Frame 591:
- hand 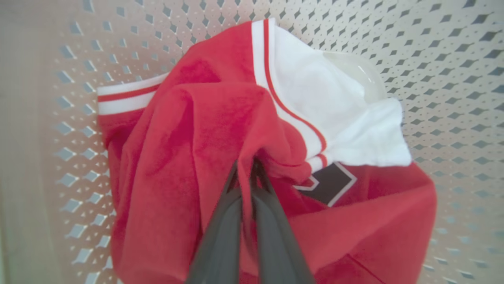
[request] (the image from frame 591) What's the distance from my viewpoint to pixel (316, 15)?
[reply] Depth: 6.0 inches.
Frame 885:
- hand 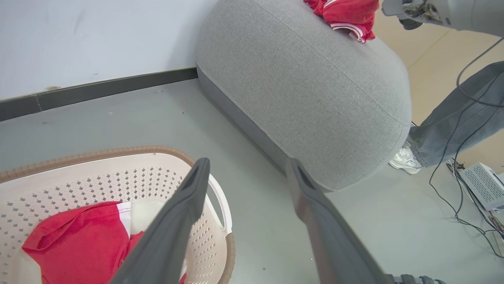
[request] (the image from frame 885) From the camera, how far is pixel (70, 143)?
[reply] It's roughly 15.1 inches from the lens.
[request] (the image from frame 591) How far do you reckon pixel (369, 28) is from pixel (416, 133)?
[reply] 3.5 inches or so.
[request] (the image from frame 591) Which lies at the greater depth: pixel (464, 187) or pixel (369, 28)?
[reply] Pixel (369, 28) sits farther back.
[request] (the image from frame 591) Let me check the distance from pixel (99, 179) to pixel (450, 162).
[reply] Roughly 9.7 inches.
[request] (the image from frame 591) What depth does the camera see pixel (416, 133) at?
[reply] Depth: 5.9 inches.
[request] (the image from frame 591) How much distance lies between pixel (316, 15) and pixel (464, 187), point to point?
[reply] Roughly 6.4 inches in a straight line.
